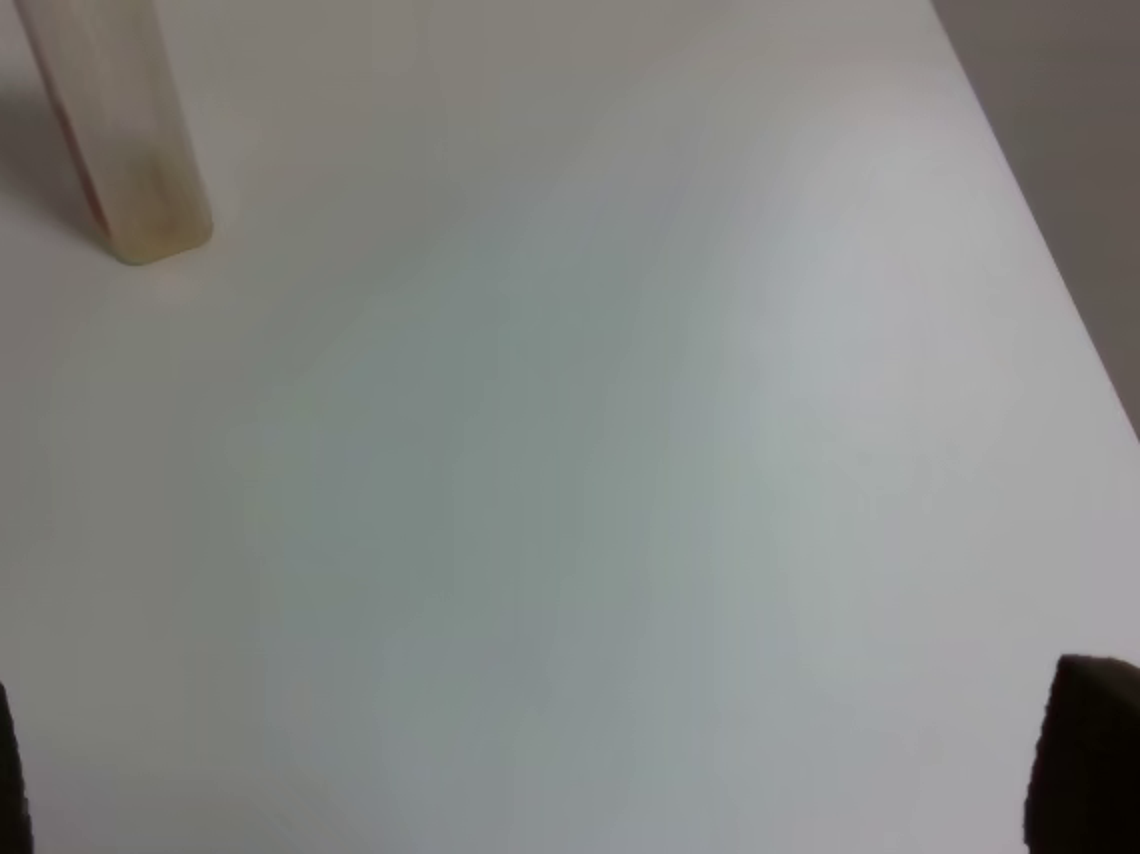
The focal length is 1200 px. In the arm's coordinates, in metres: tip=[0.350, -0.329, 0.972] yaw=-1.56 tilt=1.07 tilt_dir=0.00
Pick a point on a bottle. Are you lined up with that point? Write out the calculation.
Bottle: pixel (111, 139)
Spot straight below the gripper: below the picture
Offset right in the picture ≈ -0.140 m
Offset up in the picture ≈ 0.326 m
Picture right, in the arm's axes = (cos(yaw), sin(yaw)) = (cos(-1.56), sin(-1.56)) = (0.011, -1.000)
Picture up, in the arm's axes = (-sin(yaw), cos(yaw)) = (1.000, 0.011)
Move = offset right × picture right + offset up × picture up = -0.140 × (0.011, -1.000) + 0.326 × (1.000, 0.011) = (0.324, 0.144) m
Target = tip + move = (0.350, -0.329) + (0.324, 0.144) = (0.674, -0.185) m
Length of the move = √(0.324² + 0.144²) = 0.355 m
Lined up (within 0.02 m)? 0.355 ≥ 0.02, so no
